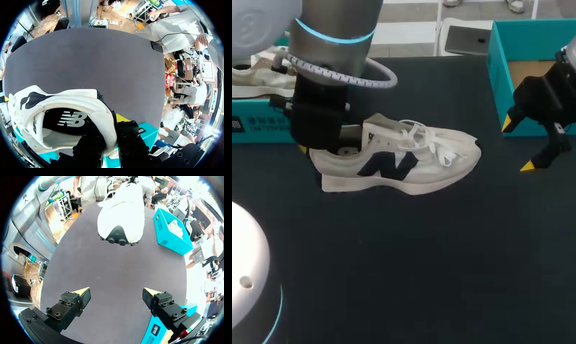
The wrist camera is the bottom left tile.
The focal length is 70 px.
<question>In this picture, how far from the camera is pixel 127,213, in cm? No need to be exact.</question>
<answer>11 cm</answer>
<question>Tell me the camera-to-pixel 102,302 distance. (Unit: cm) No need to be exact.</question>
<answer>29 cm</answer>
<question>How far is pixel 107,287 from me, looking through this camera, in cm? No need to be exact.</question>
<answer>31 cm</answer>
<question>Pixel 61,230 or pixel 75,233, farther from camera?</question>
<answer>pixel 61,230</answer>
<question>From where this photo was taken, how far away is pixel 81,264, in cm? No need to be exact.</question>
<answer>34 cm</answer>
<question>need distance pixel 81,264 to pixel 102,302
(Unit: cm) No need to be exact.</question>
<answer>21 cm</answer>
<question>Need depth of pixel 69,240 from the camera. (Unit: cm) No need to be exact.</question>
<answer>38 cm</answer>
